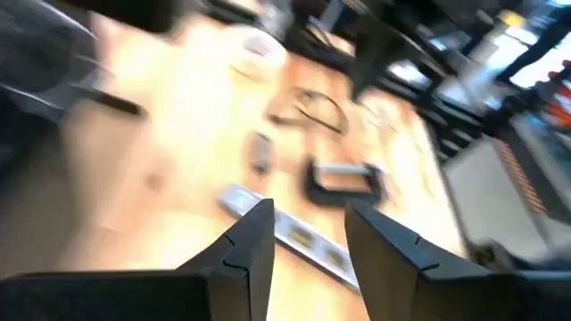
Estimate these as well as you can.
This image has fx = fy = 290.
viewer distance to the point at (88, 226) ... 293 mm
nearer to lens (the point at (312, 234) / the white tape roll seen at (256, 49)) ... The point at (312, 234)
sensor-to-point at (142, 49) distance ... 477 mm
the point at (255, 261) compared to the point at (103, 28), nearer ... The point at (255, 261)
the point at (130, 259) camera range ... 290 mm
